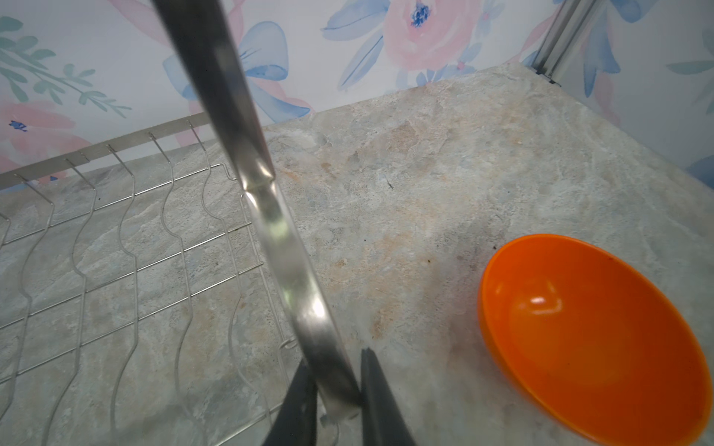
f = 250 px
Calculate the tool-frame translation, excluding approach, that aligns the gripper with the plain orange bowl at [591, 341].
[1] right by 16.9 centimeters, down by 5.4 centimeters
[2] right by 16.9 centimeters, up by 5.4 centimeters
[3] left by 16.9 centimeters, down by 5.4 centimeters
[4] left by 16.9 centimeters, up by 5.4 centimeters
1
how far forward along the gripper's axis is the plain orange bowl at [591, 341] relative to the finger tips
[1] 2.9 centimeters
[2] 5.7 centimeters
2
